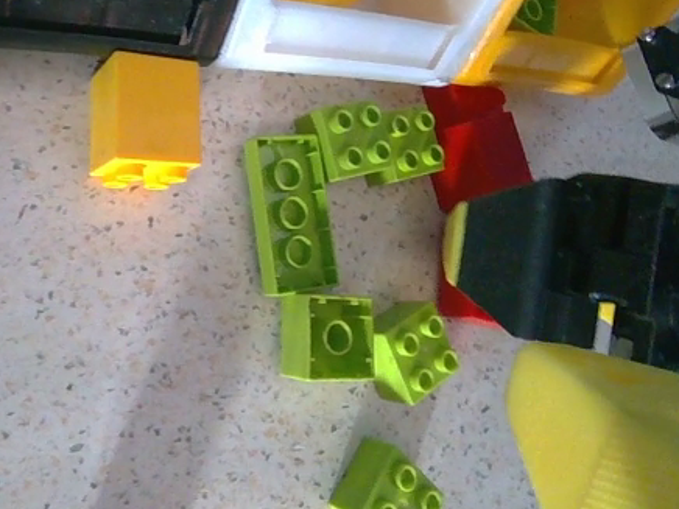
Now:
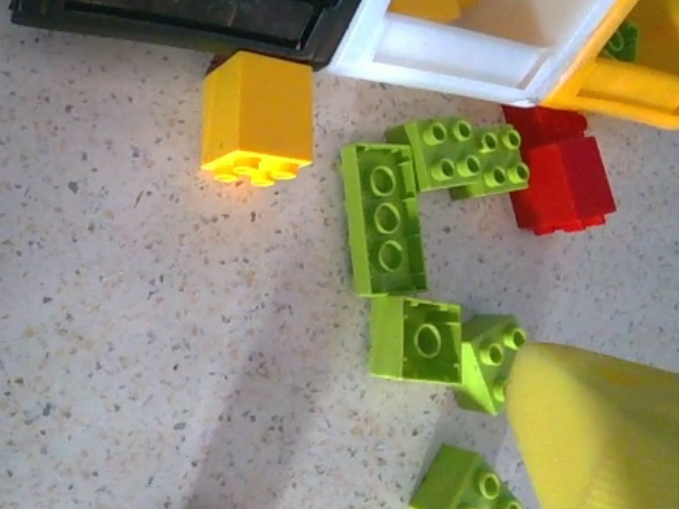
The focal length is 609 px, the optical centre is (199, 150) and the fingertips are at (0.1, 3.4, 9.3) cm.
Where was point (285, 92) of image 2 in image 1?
[167, 92]
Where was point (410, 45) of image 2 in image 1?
[306, 32]
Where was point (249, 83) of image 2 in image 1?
[127, 85]
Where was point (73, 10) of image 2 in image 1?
out of view
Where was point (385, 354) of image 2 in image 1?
[294, 354]
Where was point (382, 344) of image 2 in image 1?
[291, 344]
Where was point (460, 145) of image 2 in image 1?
[369, 131]
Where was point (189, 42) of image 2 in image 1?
[60, 46]
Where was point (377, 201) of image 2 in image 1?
[283, 196]
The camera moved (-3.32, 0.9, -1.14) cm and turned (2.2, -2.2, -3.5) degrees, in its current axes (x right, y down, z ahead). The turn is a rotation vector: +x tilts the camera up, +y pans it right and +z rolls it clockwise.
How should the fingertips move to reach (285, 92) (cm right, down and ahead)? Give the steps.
Match in image 1: (167, 92)
Lens distortion: small
With the camera's turn undone = (167, 92) rotated by (-2.2, 2.2, 3.5) degrees = (193, 114)
Parallax in x = 193 - 285 = -92 px
Pixels from centre = 193 - 199 = -6 px
Depth = (focal length * move right - pixels from centre * move ahead) / parallax = (609 * (-3.32) - (-6) * (-1.14)) / (-92) = (-2021.88 - 6.84) / (-92) = -2028.72 / (-92) = 22.1 cm
Right of the camera = (x - centre x) * depth / focal length = (285 - 199) * 22.1 / 609 = 3.1 cm
Down from the camera = (y - centre y) * depth / focal length = (92 - 150) * 22.1 / 609 = -2.1 cm
From the fingertips = (right, down, depth) - fingertips = (3.1, -2.1, 22.1) - (0.1, 3.4, 9.3) = (3.0, -5.5, 12.8) cm
Would the fingertips close on that exact spot? no
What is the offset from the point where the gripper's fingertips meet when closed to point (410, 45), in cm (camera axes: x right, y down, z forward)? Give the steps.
Match in image 1: (306, 32)
Lens distortion: small
With the camera's turn undone = (306, 32) rotated by (-2.2, 2.2, 3.5) degrees = (336, 63)
Parallax in x = 336 - 410 = -74 px
Pixels from centre = 336 - 199 = 137 px
Depth = (focal length * move right - pixels from centre * move ahead) / parallax = (609 * (-3.32) - 137 * (-1.14)) / (-74) = (-2021.88 - (-156.18)) / (-74) = -1865.7 / (-74) = 25.2 cm
Right of the camera = (x - centre x) * depth / focal length = (410 - 199) * 25.2 / 609 = 8.7 cm
Down from the camera = (y - centre y) * depth / focal length = (45 - 150) * 25.2 / 609 = -4.3 cm
From the fingertips = (right, down, depth) - fingertips = (8.7, -4.3, 25.2) - (0.1, 3.4, 9.3) = (8.6, -7.7, 15.9) cm
Would the fingertips close on that exact spot? no
